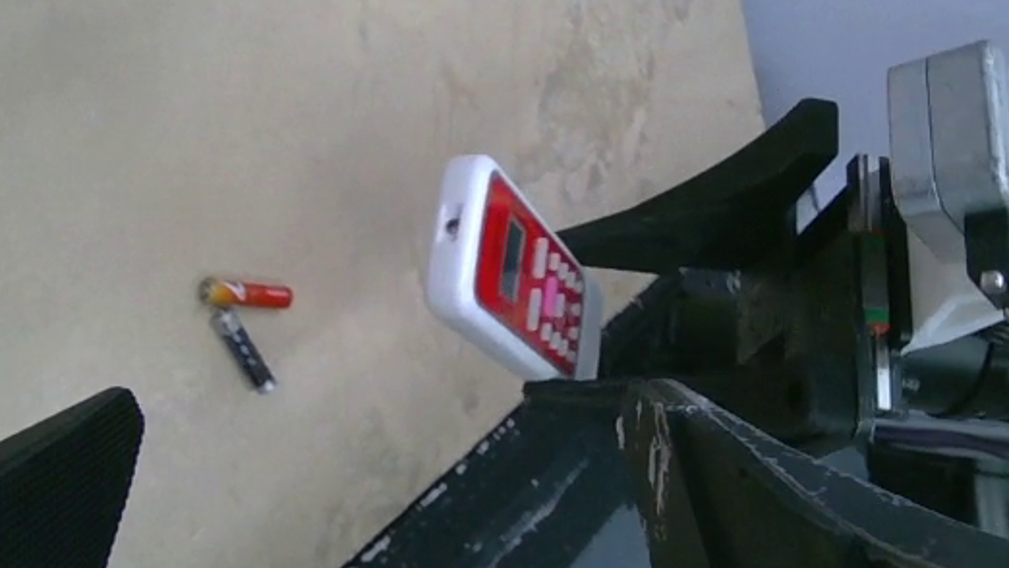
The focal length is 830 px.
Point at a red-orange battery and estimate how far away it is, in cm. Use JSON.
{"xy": [227, 292], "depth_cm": 35.3}
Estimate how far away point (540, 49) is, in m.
0.522
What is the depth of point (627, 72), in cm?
59.3
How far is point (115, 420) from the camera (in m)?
0.130
